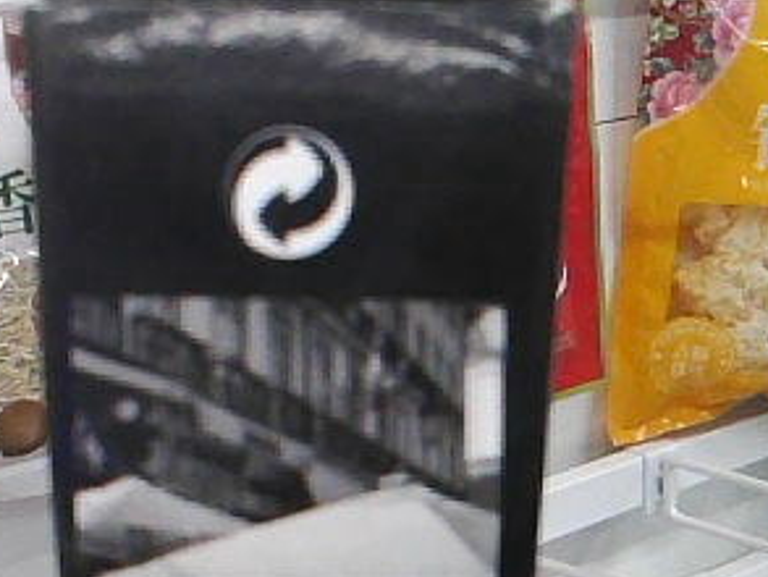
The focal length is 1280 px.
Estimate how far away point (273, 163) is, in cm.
7.3
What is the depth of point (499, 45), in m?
0.074
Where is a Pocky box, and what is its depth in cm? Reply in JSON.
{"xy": [300, 174], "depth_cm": 7.3}
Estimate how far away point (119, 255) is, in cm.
7.5
